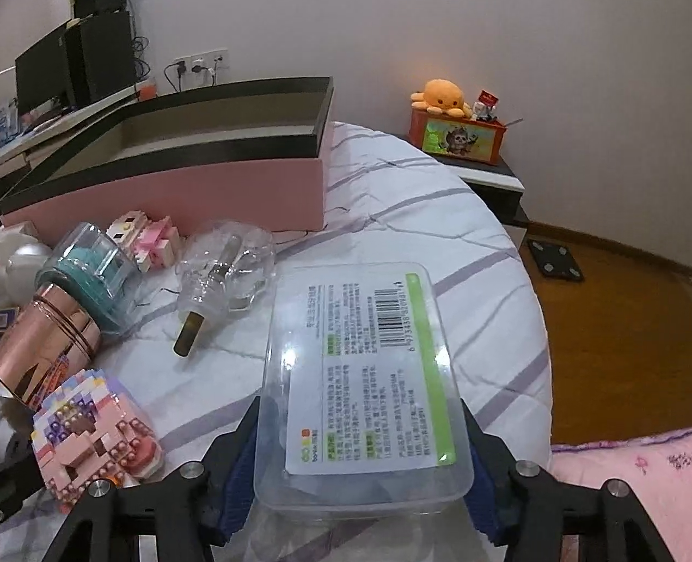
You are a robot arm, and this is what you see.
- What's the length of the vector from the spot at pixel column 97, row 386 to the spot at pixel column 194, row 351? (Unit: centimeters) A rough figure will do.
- 5 cm.
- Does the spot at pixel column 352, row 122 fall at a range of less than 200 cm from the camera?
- Yes.
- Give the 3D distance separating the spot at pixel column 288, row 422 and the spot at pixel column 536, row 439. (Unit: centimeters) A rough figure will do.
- 10 cm.
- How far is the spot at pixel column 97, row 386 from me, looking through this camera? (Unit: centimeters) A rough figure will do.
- 9 cm.
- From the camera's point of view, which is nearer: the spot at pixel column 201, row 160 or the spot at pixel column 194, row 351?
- The spot at pixel column 194, row 351.
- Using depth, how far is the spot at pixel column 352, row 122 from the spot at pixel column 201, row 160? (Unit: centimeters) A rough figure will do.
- 123 cm.
